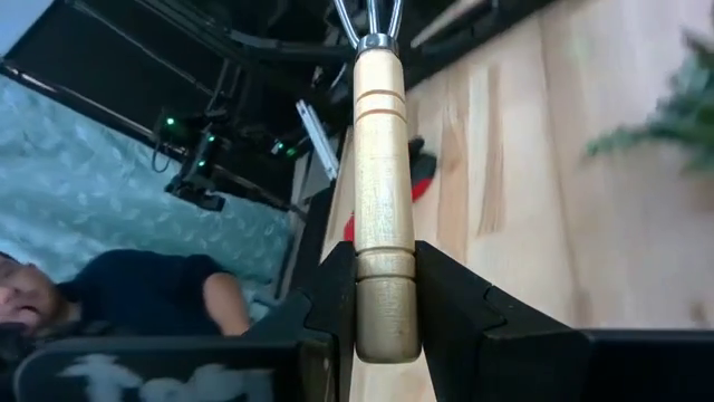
Operator: What's the distance from my viewpoint to the spot at pixel <577, 117>? Roughly is fine. Reply in plain English.
Robot: The depth is 35 centimetres.
Operator: What's the distance from my viewpoint to the spot at pixel <580, 164>? Roughly is fine. Reply in plain English.
Robot: The depth is 33 centimetres.
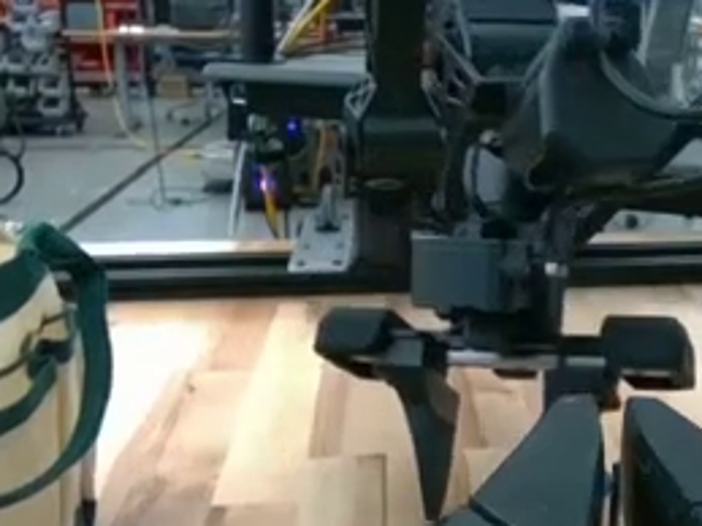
Operator: What's the distance from my viewpoint to the spot at pixel <497, 524>? Roughly is fine. Reply in plain English.
Robot: The depth is 7 centimetres.
Operator: What's the distance from my viewpoint to the spot at pixel <586, 470>? Roughly is fine. Reply in plain English.
Robot: The depth is 8 centimetres.
